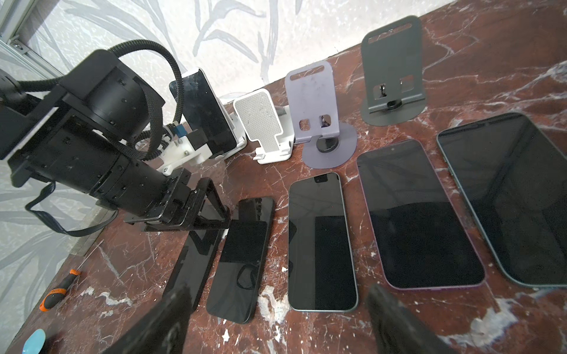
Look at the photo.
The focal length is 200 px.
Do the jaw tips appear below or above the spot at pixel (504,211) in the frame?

The jaw tips appear below the spot at pixel (504,211) in the frame.

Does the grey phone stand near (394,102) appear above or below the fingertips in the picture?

The grey phone stand near (394,102) appears above the fingertips in the picture.

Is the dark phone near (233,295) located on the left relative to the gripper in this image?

yes

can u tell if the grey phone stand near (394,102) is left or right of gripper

For the grey phone stand near (394,102), it's right.

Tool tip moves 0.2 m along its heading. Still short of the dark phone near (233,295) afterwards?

no

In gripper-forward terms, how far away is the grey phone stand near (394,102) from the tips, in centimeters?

Around 21 cm to go.

